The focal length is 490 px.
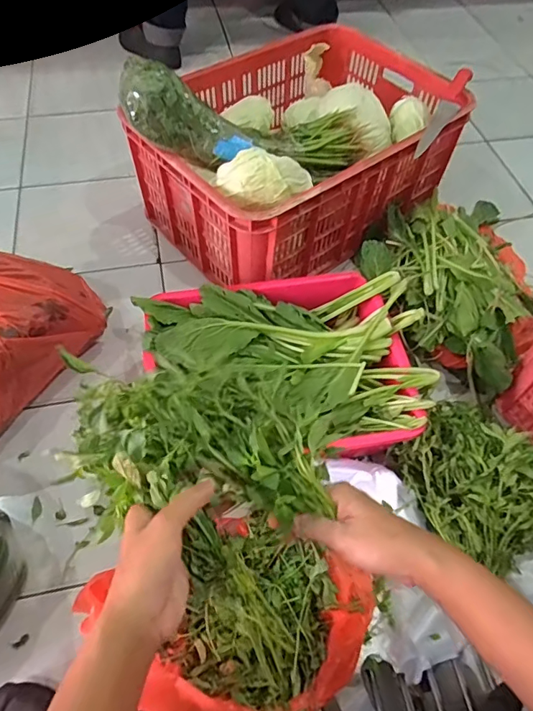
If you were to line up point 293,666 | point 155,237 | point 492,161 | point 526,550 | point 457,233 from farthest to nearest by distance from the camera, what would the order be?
point 492,161
point 155,237
point 457,233
point 526,550
point 293,666

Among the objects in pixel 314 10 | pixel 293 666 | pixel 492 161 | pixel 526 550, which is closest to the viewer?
pixel 293 666

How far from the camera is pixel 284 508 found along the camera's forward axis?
1.247 ft

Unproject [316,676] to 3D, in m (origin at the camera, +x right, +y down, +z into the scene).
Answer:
(0.062, 0.399, 0.606)

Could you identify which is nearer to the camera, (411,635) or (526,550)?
(411,635)

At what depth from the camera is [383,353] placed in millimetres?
782

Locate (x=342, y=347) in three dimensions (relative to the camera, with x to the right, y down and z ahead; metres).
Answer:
(0.121, -0.013, 0.776)

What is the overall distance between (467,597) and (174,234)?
0.87 meters

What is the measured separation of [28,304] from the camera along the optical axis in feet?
2.47

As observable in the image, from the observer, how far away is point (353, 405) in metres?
0.73

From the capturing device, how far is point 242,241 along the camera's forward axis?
81.7 cm

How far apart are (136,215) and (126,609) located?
0.99 meters

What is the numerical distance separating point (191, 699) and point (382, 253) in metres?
0.68

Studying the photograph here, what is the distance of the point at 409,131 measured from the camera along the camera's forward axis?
982mm

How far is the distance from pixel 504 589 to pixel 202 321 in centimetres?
57.6

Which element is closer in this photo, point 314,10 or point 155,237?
point 155,237

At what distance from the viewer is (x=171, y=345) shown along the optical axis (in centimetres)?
74.7

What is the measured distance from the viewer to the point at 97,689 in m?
0.27

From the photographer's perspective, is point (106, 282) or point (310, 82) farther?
point (310, 82)

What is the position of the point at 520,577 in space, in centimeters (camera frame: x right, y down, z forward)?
(37.1, 32.4, 71.1)

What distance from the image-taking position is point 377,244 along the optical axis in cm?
81.7

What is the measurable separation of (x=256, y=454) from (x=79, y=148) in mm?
1192

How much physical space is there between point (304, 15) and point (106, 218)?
102.1 cm
